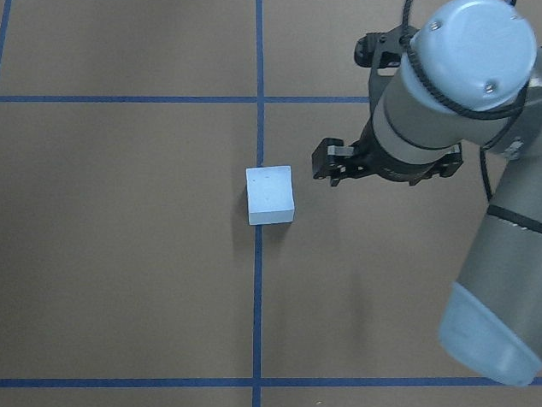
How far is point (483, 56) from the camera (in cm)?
38.0
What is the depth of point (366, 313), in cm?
79.0
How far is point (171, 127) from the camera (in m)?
0.884
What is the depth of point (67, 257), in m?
0.816
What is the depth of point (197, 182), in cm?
85.3
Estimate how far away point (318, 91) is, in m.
0.905
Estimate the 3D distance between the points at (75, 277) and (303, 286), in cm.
30.5
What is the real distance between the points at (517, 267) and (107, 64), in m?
0.707
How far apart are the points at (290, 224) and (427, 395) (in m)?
0.280
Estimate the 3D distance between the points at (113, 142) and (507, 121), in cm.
61.4
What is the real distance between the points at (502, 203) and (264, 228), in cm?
44.4
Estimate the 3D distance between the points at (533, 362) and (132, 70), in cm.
70.5
